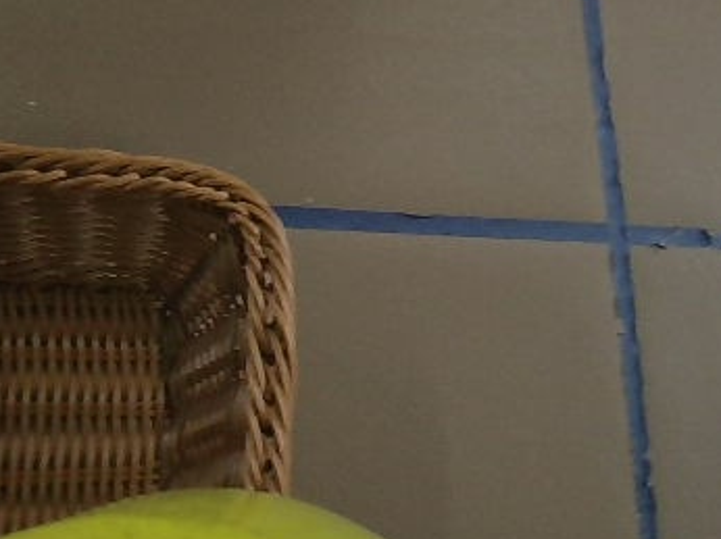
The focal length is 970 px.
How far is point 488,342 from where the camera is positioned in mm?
418

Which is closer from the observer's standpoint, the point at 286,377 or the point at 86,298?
the point at 286,377

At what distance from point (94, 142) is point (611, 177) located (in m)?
0.232

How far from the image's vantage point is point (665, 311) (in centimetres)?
43.9

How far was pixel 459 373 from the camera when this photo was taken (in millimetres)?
412

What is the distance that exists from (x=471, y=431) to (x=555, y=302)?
0.234 feet

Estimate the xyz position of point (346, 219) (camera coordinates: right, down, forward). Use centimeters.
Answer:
(-0.6, -2.2, 42.2)

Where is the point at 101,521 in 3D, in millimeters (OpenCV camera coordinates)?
(-36, 35, 135)

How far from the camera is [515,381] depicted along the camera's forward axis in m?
0.415

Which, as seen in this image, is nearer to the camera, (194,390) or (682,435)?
(194,390)

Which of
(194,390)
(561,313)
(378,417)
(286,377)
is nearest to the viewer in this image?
(286,377)

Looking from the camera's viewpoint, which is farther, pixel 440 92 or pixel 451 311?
pixel 440 92

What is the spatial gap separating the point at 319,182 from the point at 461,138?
0.231 feet

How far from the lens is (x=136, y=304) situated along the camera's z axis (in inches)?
14.99

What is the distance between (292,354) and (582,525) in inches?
6.31

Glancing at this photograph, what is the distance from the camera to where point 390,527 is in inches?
15.25

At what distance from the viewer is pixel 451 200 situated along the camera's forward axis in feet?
1.423

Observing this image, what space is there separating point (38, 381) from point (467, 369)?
17.2 centimetres

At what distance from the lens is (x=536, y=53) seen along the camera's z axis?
465 millimetres

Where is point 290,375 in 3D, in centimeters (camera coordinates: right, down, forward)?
(-2.3, 3.6, 32.6)

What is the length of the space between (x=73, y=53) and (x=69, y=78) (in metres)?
0.012

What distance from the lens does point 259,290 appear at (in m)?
0.331

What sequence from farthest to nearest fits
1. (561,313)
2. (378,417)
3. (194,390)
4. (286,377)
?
(561,313)
(378,417)
(194,390)
(286,377)
